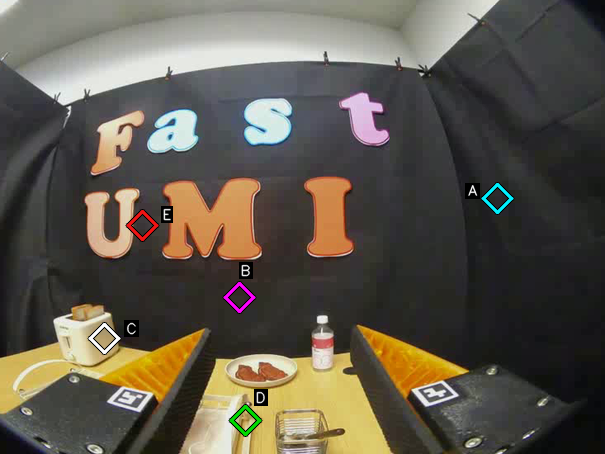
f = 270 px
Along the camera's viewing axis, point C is 61.5 centimeters out.
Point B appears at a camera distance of 88.3 centimeters.
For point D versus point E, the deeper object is point E.
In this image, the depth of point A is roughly 80.2 centimeters.
